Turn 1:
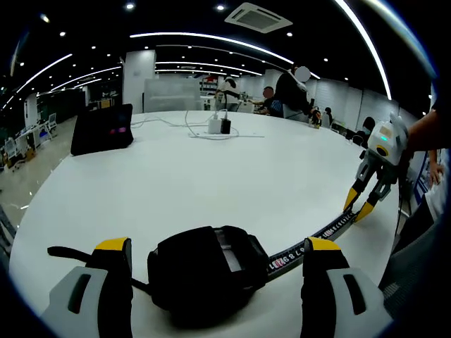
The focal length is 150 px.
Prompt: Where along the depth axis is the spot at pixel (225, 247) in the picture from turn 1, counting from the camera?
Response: Approximately 2.8 inches.

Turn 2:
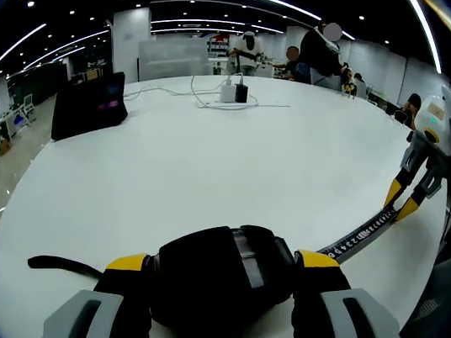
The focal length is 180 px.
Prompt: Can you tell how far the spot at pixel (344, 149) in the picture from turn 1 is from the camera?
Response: About 28.5 inches from the camera.

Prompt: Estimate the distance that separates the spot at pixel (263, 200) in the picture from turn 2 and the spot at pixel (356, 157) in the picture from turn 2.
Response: Roughly 10.9 inches in a straight line.

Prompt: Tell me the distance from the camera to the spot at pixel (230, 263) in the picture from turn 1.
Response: The spot at pixel (230, 263) in the picture from turn 1 sits about 2.5 inches away.

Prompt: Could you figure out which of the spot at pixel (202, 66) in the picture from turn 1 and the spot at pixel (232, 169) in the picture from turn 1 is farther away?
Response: It's the spot at pixel (202, 66) in the picture from turn 1.

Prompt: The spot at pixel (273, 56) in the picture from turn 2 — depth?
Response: Around 207.6 inches.

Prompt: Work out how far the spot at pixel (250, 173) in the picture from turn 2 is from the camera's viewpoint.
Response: That's 9.8 inches.

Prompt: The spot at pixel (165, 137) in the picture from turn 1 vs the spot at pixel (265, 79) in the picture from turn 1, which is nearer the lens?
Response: The spot at pixel (165, 137) in the picture from turn 1 is nearer.

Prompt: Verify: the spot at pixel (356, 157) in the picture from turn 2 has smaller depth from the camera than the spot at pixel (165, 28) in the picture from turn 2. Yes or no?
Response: Yes

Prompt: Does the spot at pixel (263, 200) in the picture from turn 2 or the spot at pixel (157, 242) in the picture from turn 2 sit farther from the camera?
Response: The spot at pixel (263, 200) in the picture from turn 2 is deeper.

